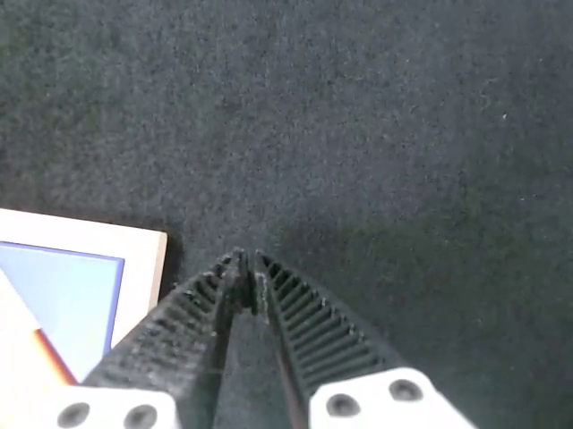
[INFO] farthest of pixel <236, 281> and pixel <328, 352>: pixel <236, 281>
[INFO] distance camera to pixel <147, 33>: 0.15 meters
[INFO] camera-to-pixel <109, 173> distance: 0.15 meters
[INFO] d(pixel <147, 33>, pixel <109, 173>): 0.05 meters
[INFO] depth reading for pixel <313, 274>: 0.15 meters
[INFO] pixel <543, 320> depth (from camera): 0.14 meters
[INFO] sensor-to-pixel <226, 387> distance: 0.14 meters
